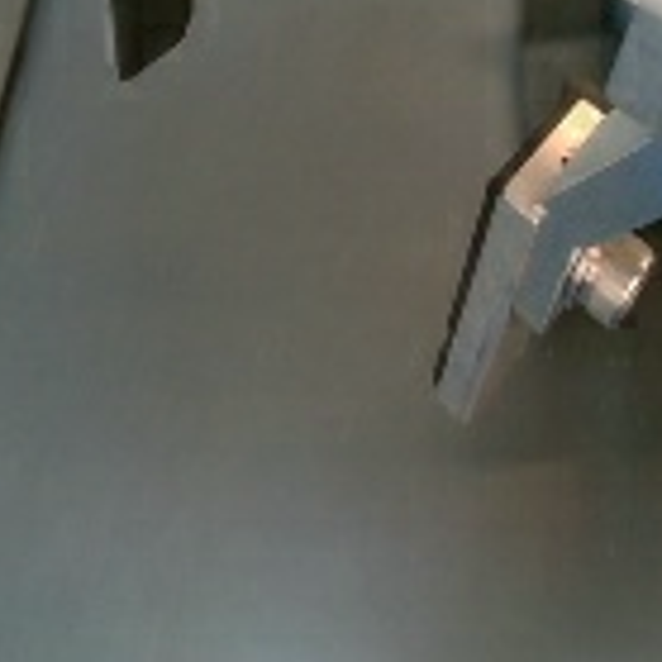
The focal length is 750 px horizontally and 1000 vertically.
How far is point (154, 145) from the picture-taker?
28.5 cm

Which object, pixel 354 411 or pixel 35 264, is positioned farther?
pixel 35 264

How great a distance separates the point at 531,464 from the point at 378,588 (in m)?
0.05

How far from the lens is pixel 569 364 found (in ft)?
0.76

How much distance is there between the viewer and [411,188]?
0.857 ft

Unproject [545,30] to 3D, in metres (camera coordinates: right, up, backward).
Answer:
(0.073, 0.077, -0.265)

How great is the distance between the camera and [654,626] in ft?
0.66

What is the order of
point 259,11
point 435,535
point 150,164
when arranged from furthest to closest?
point 259,11 > point 150,164 > point 435,535

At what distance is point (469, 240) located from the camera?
0.824 ft

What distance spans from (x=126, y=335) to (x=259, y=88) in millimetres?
90

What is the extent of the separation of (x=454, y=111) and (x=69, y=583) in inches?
6.98

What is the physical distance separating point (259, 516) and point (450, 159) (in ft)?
0.37

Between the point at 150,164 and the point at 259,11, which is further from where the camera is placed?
the point at 259,11

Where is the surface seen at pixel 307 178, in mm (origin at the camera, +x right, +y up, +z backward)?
(-9, 41, -269)

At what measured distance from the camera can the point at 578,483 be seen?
0.715ft

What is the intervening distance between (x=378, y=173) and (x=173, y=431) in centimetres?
9.8

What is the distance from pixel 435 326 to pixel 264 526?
0.235 ft

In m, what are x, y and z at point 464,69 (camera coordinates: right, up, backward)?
(0.048, 0.071, -0.277)

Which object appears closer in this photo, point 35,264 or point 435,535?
point 435,535

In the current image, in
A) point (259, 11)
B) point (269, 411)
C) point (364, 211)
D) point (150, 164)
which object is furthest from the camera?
point (259, 11)

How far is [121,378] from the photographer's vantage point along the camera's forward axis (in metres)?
0.25

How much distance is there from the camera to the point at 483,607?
20.9 centimetres

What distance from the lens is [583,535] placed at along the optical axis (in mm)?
213
